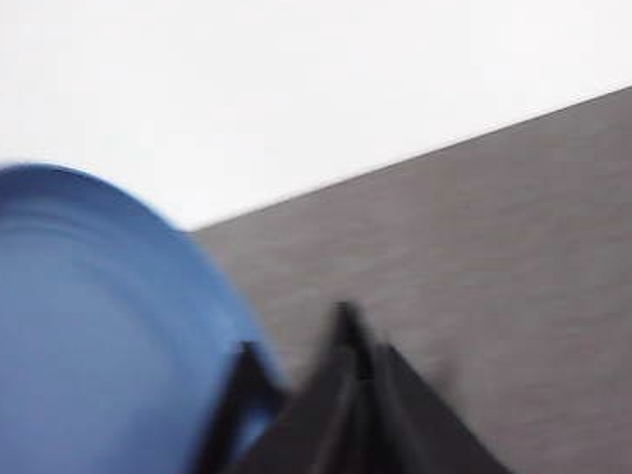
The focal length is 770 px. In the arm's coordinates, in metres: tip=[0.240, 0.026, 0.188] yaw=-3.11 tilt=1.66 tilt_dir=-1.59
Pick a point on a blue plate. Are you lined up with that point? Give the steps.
Blue plate: at (66, 335)
Spot straight below the gripper: below the picture
Error right in the picture ≈ -0.153 m
Error up in the picture ≈ 0.197 m
Picture right, in the arm's axes = (cos(yaw), sin(yaw)) = (cos(-3.11), sin(-3.11)) = (-1.000, -0.032)
Picture up, in the arm's axes = (-sin(yaw), cos(yaw)) = (0.032, -1.000)
Move = error right * picture right + error up * picture up = -0.153 * (-1.000, -0.032) + 0.197 * (0.032, -1.000) = (0.159, -0.192) m
Goal = tip + move = (0.240, 0.026) + (0.159, -0.192) = (0.399, -0.166) m
Distance to move = sqrt(0.159^2 + (-0.192)^2) = 0.249 m
Lined up (within 0.02 m)? 0.249 >= 0.02, so no
